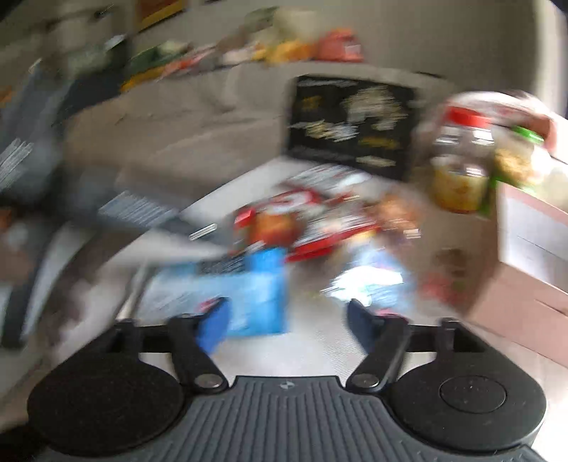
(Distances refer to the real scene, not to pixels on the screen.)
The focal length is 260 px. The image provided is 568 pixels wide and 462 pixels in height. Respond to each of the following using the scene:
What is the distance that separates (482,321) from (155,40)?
2.381m

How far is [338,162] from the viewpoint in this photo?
43.6 centimetres

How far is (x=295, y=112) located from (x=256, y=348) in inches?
16.14

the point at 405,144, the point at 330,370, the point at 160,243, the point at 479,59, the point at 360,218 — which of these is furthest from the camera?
the point at 479,59

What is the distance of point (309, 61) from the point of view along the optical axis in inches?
39.79

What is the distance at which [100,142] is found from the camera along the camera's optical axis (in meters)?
1.207

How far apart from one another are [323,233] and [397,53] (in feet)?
3.695

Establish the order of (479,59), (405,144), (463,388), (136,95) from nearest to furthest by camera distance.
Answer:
1. (463,388)
2. (405,144)
3. (479,59)
4. (136,95)

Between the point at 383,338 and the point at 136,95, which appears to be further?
the point at 136,95

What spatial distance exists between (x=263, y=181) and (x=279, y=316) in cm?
27.5

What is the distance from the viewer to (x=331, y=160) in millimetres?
440

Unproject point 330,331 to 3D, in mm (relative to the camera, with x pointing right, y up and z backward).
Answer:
(34, -73, -197)

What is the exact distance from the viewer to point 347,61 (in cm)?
94.0

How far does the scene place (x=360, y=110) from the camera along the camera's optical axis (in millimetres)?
395

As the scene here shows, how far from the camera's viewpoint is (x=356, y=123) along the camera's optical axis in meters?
0.404

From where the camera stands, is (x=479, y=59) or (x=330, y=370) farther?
(x=479, y=59)

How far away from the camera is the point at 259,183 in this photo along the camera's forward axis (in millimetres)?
413

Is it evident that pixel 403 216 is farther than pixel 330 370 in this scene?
Yes

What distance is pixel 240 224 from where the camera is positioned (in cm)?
29.9

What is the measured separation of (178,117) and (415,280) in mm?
1511

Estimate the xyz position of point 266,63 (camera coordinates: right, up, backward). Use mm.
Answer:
(-97, 812, -1033)

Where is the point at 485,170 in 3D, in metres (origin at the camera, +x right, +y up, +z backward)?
(0.285, 0.099, -0.293)

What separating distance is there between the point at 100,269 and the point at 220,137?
2.390 feet
